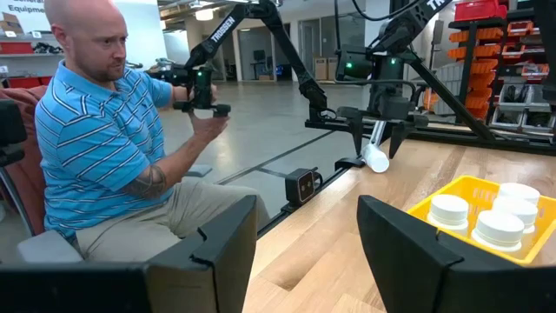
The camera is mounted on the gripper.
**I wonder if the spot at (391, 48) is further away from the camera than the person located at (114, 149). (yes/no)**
No

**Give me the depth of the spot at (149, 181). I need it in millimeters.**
676 millimeters

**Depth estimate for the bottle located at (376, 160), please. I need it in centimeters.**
56 centimeters

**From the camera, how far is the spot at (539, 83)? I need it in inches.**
69 inches

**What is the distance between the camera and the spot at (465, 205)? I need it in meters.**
0.30 meters

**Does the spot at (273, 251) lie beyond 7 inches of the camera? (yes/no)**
Yes

